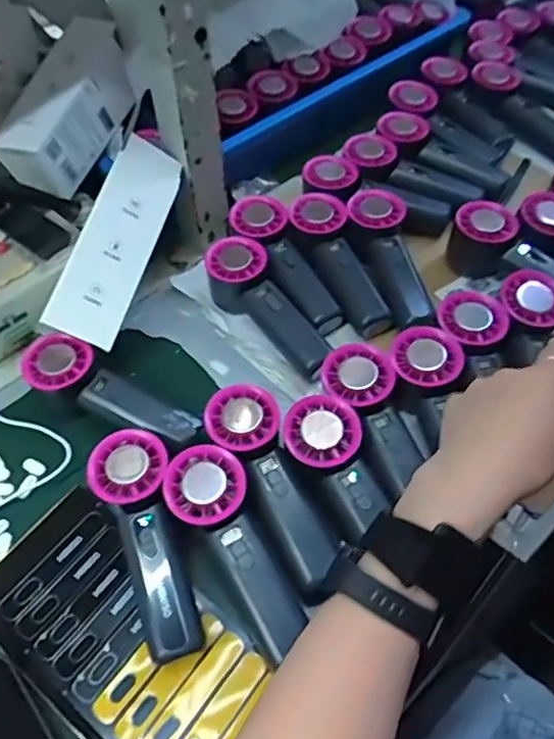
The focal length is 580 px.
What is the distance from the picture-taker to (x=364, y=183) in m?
0.621

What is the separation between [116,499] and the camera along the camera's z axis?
1.351ft

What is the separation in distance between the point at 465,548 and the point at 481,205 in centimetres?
37.9

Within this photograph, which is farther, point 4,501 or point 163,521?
point 4,501

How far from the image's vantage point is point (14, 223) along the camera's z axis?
55.1 cm

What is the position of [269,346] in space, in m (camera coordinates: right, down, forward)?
(-0.007, -0.021, 0.539)

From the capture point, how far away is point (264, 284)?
53.7 centimetres

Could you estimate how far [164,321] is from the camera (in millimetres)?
565

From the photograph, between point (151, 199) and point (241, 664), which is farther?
point (151, 199)

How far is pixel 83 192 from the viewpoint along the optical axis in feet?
1.984

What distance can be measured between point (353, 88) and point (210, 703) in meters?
0.712

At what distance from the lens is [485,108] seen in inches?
28.88

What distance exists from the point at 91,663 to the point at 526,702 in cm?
35.4

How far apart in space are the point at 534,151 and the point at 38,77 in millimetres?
579

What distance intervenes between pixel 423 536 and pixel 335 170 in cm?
43.6

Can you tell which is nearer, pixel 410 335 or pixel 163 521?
pixel 163 521

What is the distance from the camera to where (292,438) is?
1.430 feet

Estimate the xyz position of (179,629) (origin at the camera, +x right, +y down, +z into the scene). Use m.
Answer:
(-0.063, 0.168, 0.378)

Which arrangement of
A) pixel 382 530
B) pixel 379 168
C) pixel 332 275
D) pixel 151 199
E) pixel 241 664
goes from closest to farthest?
pixel 382 530 → pixel 241 664 → pixel 151 199 → pixel 332 275 → pixel 379 168

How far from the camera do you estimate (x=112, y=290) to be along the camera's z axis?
493mm

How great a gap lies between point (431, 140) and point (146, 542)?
533 millimetres

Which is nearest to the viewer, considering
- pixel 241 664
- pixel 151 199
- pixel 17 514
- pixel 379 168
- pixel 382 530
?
pixel 382 530

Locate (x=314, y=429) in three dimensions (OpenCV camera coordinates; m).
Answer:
(0.028, 0.044, 0.436)
